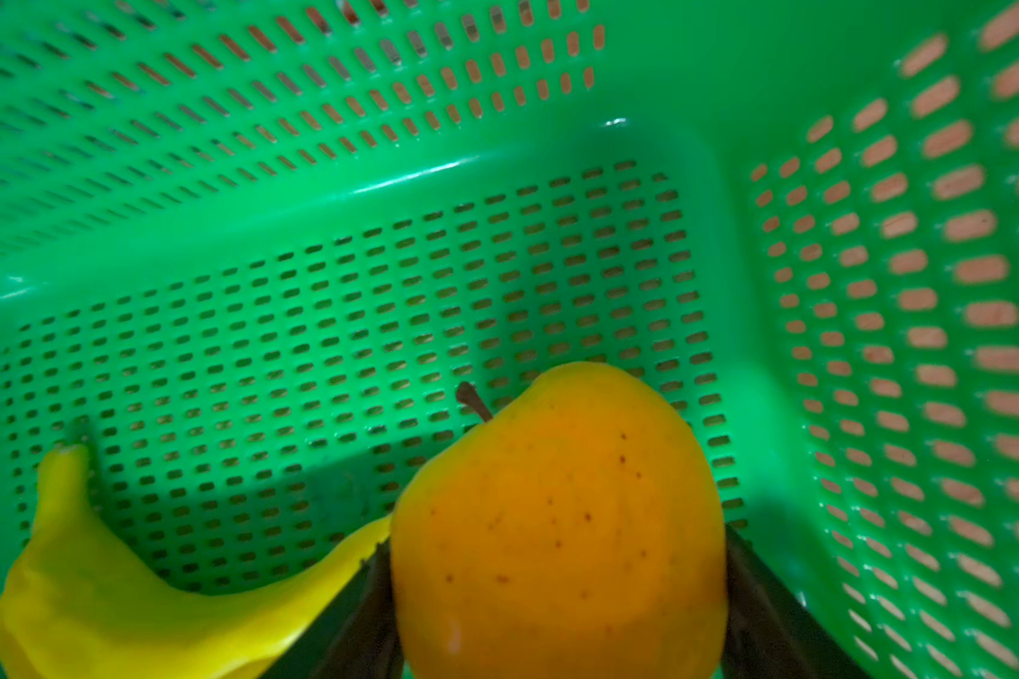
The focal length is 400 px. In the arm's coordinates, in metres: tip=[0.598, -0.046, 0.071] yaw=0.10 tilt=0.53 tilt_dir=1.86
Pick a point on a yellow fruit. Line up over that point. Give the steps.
Yellow fruit: at (558, 526)
Spot straight below the gripper: (567, 551)
Error right in the image: about 0.001 m
Error up in the image: about 0.015 m
Image right, in the arm's axes = (cos(yaw), sin(yaw)) = (cos(0.10), sin(0.10)) = (0.995, 0.100)
Image up, in the arm's axes = (-sin(yaw), cos(yaw)) = (-0.100, 0.995)
Move = error right * image right + error up * image up = 0.001 * (0.995, 0.100) + 0.015 * (-0.100, 0.995) = (-0.001, 0.015) m
Target = tip + move = (0.598, -0.046) + (-0.001, 0.015) = (0.597, -0.031) m
Length of the move = sqrt((-0.001)^2 + 0.015^2) = 0.015 m
Already lined up (within 0.02 m)? 0.015 < 0.02, so yes
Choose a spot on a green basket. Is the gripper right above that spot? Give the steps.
Green basket: at (794, 191)
Spot straight below the gripper: (567, 551)
Error right in the image: about 0.061 m
Error up in the image: about 0.085 m
Image right, in the arm's axes = (cos(yaw), sin(yaw)) = (cos(0.10), sin(0.10)) = (0.995, 0.100)
Image up, in the arm's axes = (-sin(yaw), cos(yaw)) = (-0.100, 0.995)
Move = error right * image right + error up * image up = 0.061 * (0.995, 0.100) + 0.085 * (-0.100, 0.995) = (0.052, 0.091) m
Target = tip + move = (0.598, -0.046) + (0.052, 0.091) = (0.650, 0.045) m
Length of the move = sqrt(0.052^2 + 0.091^2) = 0.105 m
Lined up (within 0.02 m)? 0.105 >= 0.02, so no
